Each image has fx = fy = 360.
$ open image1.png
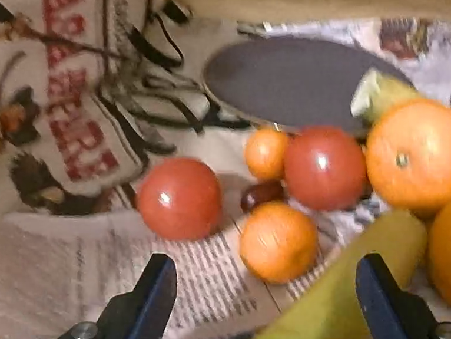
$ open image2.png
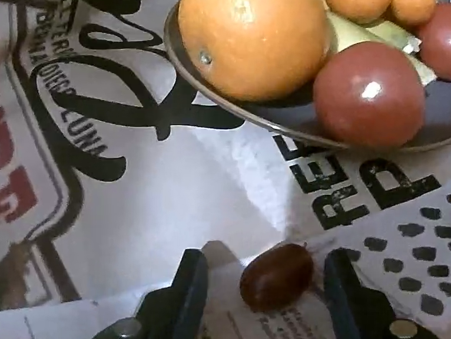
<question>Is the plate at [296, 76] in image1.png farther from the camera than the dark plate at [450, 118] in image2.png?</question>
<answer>yes</answer>
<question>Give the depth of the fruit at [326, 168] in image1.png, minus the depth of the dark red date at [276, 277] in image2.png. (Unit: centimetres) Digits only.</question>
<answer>8.1</answer>
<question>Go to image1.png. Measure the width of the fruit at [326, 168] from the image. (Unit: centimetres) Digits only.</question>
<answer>4.7</answer>
